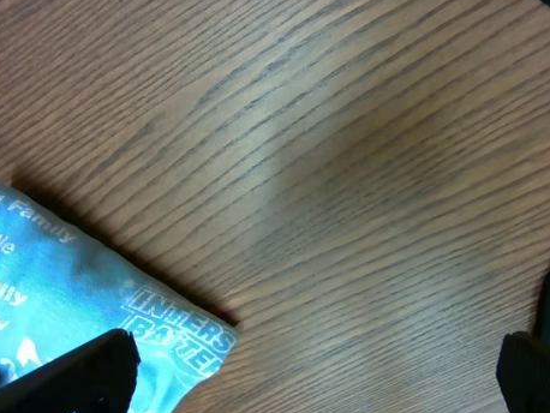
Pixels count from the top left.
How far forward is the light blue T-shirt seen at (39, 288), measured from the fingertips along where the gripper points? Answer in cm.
11.4 centimeters along the approach axis.
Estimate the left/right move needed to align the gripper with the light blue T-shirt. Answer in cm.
16.4 centimeters to the left.
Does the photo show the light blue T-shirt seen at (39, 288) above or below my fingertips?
In the photo, the light blue T-shirt seen at (39, 288) is above the fingertips.
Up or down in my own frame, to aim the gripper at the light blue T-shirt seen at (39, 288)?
Move down.
